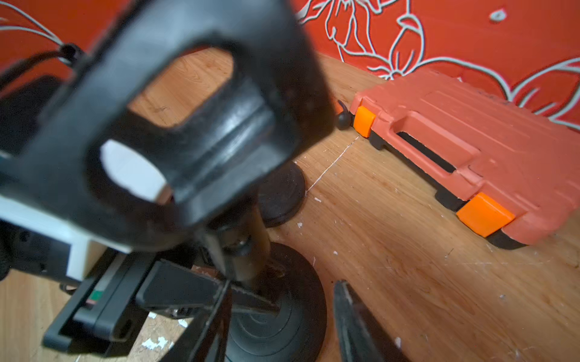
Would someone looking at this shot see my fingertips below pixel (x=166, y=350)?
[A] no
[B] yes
A
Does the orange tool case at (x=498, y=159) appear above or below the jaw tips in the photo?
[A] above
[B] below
A
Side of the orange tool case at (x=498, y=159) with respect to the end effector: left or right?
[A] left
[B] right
B
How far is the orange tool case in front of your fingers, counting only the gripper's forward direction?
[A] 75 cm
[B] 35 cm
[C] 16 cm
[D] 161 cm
C
